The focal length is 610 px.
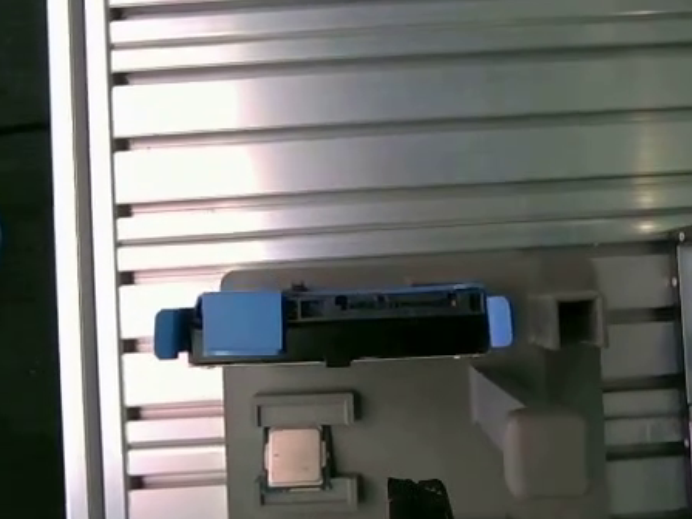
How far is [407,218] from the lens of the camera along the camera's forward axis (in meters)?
0.358

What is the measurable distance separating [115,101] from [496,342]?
28.6 centimetres

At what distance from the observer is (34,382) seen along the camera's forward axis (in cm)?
118.6

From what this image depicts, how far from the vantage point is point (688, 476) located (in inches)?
13.46

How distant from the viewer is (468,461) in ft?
1.128

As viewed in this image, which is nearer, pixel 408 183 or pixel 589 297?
pixel 589 297

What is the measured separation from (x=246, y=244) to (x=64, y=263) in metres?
0.107

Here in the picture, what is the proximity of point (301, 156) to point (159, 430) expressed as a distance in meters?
0.180

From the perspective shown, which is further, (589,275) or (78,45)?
(78,45)

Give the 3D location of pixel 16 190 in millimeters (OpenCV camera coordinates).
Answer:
(-633, -132, 1207)

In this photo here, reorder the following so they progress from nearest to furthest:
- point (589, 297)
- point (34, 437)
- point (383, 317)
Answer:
1. point (383, 317)
2. point (589, 297)
3. point (34, 437)

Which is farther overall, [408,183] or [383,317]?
[408,183]

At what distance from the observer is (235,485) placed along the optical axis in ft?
1.145

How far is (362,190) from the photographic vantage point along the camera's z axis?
361mm

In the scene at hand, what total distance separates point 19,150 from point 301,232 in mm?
1060

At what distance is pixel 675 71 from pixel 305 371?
0.283m

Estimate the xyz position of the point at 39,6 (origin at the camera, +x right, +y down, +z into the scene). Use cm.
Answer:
(-60.0, -49.5, 122.6)

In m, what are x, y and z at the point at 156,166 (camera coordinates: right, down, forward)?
(-0.112, -0.055, 0.368)

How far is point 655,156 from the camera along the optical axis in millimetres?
353

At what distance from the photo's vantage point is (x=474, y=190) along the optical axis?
0.359 meters

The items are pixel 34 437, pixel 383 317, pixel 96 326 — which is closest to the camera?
pixel 383 317

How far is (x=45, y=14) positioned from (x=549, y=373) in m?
1.251

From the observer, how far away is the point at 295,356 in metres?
0.204
